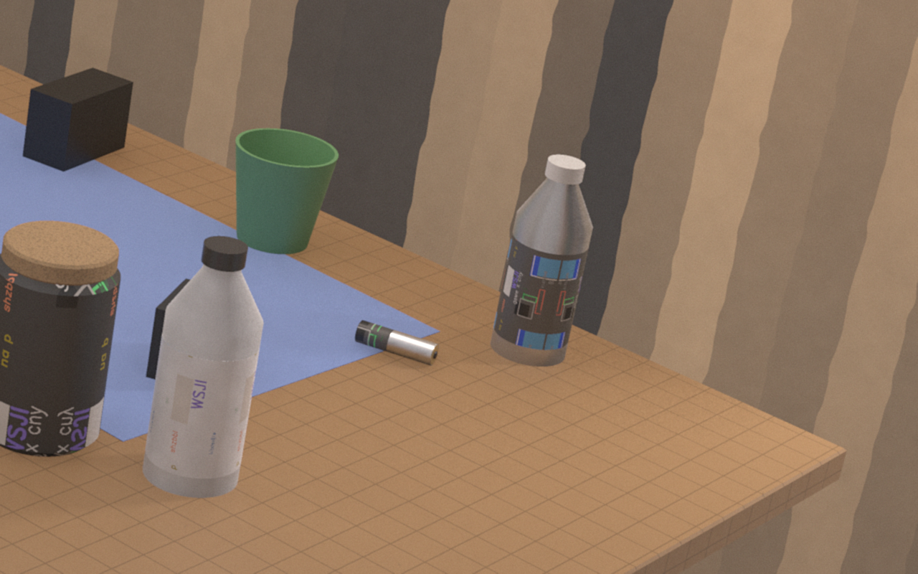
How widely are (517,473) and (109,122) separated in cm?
62.1

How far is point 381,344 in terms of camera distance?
2.004 m

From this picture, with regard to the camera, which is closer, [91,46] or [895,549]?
[895,549]

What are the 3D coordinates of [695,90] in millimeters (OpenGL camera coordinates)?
(213, 178, -2299)

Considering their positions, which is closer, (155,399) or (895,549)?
(155,399)

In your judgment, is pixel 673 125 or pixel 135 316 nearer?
pixel 135 316

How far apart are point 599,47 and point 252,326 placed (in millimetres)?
740

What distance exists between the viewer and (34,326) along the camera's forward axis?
1.706 m

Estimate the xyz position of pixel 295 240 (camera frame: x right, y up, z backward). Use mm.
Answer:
(-138, 40, -2154)

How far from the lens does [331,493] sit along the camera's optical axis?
1.779 meters

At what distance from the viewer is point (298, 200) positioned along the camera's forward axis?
2.131m

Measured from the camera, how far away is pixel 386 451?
185.3 centimetres

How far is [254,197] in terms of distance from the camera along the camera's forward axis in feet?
6.997

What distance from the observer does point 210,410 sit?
67.41 inches

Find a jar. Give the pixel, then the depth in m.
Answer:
(55,335), 1.709 m

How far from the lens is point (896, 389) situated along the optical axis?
2245 millimetres

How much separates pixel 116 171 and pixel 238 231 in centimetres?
16.1

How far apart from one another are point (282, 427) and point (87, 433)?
16.2 cm
